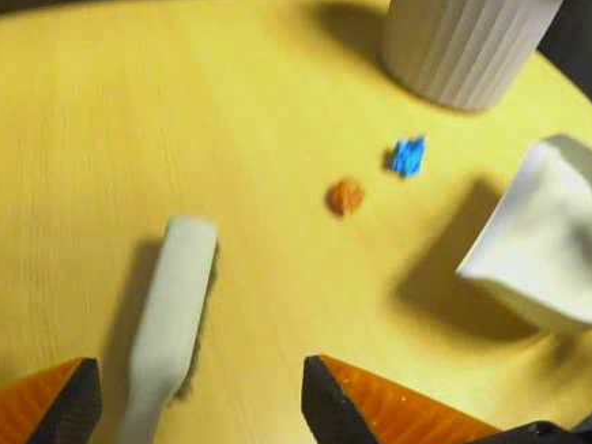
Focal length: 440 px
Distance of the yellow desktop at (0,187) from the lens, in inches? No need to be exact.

12 in

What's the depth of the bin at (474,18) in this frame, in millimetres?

380 mm

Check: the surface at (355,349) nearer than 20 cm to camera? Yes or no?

No

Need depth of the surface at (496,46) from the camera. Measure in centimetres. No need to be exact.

40 cm

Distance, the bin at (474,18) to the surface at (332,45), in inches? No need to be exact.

7 in

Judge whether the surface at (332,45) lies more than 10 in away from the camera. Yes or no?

Yes

